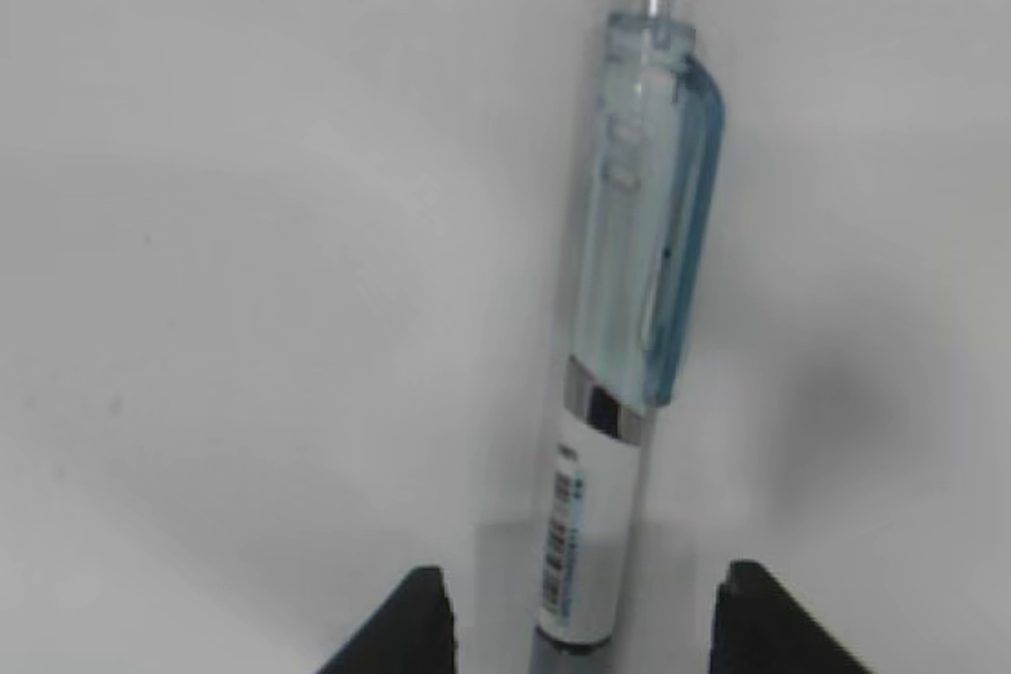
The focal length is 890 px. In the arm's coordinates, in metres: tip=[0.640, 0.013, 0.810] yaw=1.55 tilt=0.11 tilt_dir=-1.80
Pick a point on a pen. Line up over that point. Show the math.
Pen: pixel (611, 419)
Spot straight below the gripper: (581, 565)
Error right in the image ~ 0.004 m
Error up in the image ~ 0.021 m
Image right, in the arm's axes = (cos(yaw), sin(yaw)) = (cos(1.55), sin(1.55)) = (0.021, 1.000)
Image up, in the arm's axes = (-sin(yaw), cos(yaw)) = (-1.000, 0.021)
Move = error right * image right + error up * image up = 0.004 * (0.021, 1.000) + 0.021 * (-1.000, 0.021) = (-0.021, 0.004) m
Goal = tip + move = (0.640, 0.013) + (-0.021, 0.004) = (0.619, 0.017) m
Distance to move = sqrt((-0.021)**2 + 0.004**2) = 0.021 m
Already lined up (within 0.02 m)? 0.021 >= 0.02, so no
